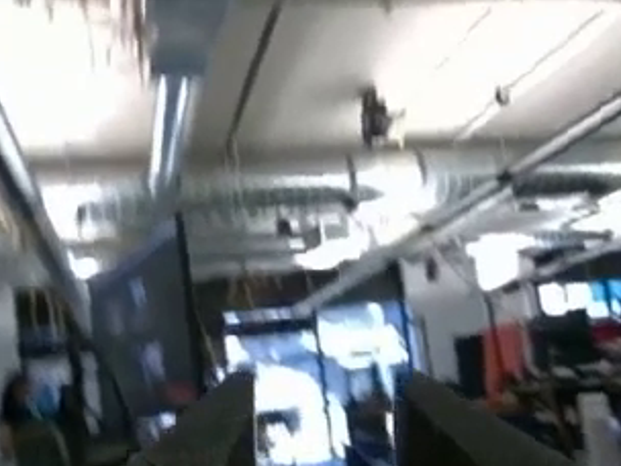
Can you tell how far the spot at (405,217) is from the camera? 553.1 cm
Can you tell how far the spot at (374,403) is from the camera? 541.5 cm
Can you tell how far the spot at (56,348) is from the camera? 501.0 cm
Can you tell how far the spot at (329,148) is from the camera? 483.2 cm
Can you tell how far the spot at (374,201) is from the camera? 527.4 cm
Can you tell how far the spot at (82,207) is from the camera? 450.1 cm
